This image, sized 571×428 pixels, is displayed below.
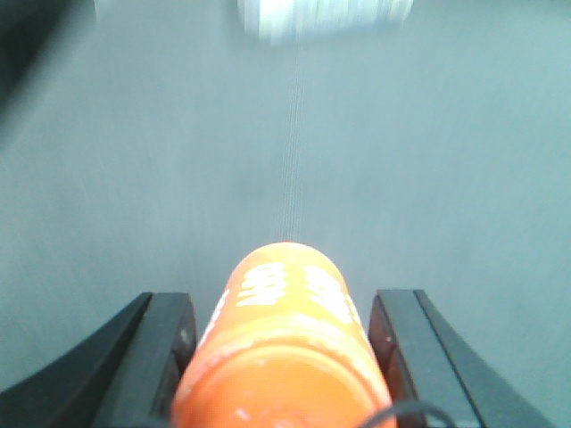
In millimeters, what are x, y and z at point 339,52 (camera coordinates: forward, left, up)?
(589, -86, 190)

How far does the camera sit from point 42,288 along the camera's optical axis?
1.044 ft

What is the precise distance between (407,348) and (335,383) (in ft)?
0.06

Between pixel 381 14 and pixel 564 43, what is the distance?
13.41 inches

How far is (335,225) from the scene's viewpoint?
1.296 ft

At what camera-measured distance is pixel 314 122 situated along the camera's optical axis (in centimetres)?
48.6

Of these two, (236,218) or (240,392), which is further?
(236,218)

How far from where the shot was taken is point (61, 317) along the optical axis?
306 millimetres

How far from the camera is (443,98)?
553mm

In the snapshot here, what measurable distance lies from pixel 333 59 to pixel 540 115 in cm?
26.8

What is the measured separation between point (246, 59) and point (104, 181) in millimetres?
249

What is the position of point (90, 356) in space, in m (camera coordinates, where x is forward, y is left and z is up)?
(0.083, 0.034, -0.030)

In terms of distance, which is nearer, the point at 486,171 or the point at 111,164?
the point at 111,164

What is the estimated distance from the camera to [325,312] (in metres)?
0.10

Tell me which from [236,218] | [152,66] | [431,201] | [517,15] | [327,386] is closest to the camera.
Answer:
[327,386]

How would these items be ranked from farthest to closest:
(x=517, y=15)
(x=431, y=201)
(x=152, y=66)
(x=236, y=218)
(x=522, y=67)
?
(x=517, y=15), (x=522, y=67), (x=152, y=66), (x=431, y=201), (x=236, y=218)

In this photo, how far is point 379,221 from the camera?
0.41 meters

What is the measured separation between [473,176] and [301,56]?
0.26 metres

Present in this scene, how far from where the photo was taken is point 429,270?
1.235 feet

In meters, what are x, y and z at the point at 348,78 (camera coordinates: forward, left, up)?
(0.551, -0.091, 0.145)

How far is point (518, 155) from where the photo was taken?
0.50m

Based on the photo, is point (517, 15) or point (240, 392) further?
point (517, 15)

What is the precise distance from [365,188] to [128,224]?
0.22 m
